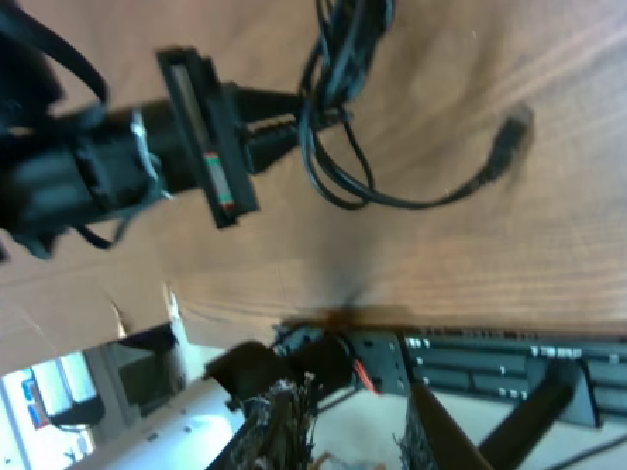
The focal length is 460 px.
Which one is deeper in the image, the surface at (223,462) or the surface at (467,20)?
That's the surface at (467,20).

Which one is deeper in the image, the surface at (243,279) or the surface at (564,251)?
That's the surface at (243,279).

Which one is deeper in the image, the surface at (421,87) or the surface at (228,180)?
That's the surface at (421,87).

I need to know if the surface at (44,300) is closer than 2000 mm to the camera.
Yes.

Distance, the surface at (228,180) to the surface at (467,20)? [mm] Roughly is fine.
approx 220 mm

